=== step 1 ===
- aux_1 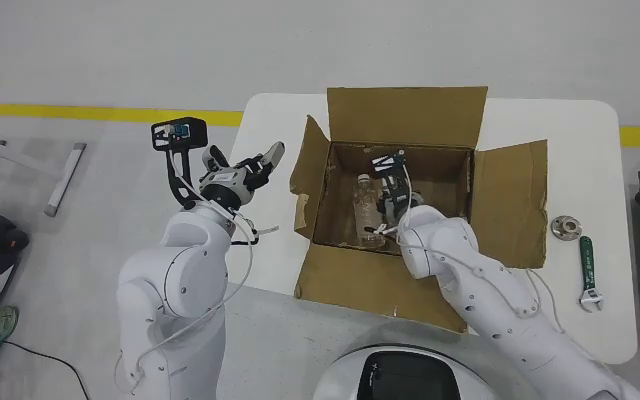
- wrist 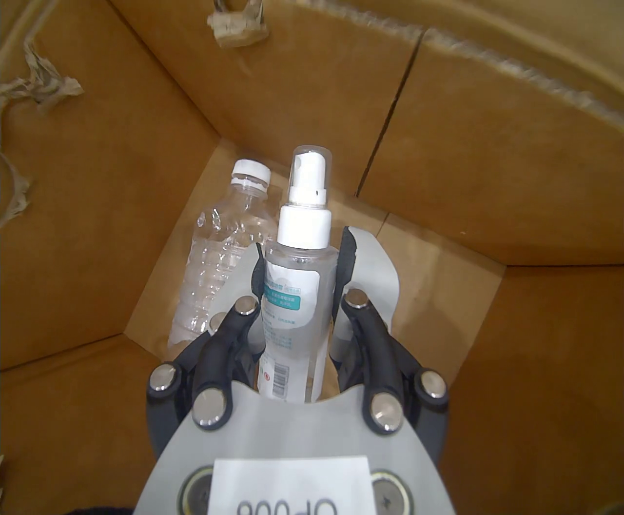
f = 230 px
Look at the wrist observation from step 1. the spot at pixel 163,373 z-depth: 6.9 cm.
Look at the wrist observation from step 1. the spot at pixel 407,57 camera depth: 6.7 cm.
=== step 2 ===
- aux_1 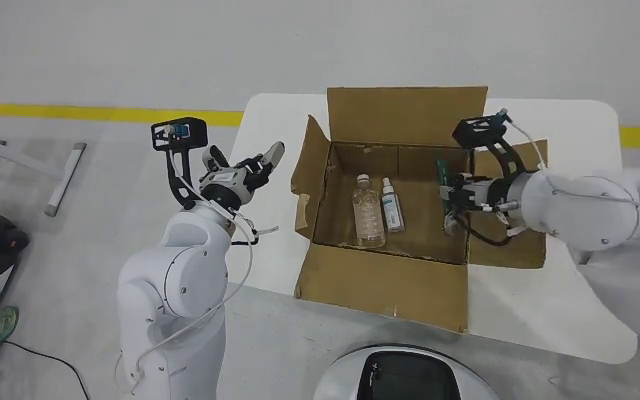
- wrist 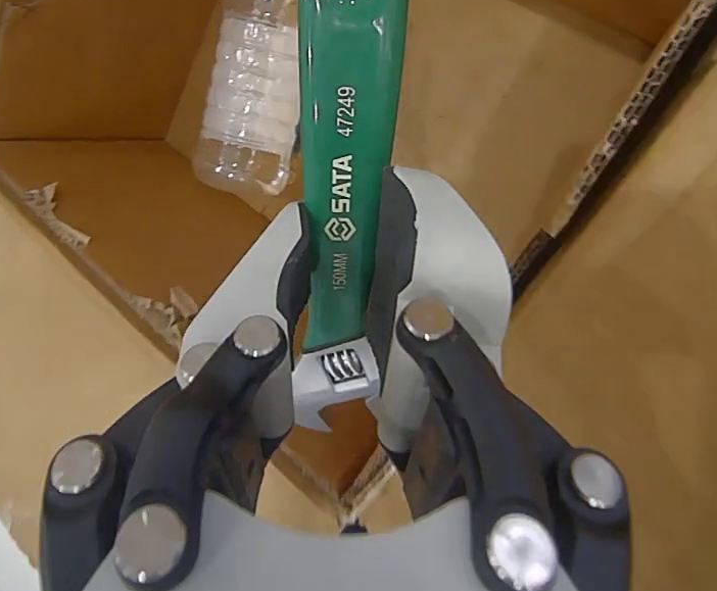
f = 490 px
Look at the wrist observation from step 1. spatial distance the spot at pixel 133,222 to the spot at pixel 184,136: 8.0 cm.
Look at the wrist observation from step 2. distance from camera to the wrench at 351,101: 10.7 cm.
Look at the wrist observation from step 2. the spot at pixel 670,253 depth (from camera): 12.4 cm.
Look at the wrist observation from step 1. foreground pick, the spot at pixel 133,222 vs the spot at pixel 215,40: The spot at pixel 215,40.
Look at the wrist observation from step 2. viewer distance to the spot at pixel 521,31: 26.5 cm.
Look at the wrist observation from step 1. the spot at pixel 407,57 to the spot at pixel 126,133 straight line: 16.4 cm.
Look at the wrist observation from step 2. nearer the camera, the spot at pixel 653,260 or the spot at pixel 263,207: The spot at pixel 653,260.
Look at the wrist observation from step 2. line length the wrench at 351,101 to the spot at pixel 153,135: 33.7 cm.
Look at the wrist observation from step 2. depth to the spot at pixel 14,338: 25.3 cm.
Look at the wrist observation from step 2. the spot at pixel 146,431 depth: 8.1 cm.
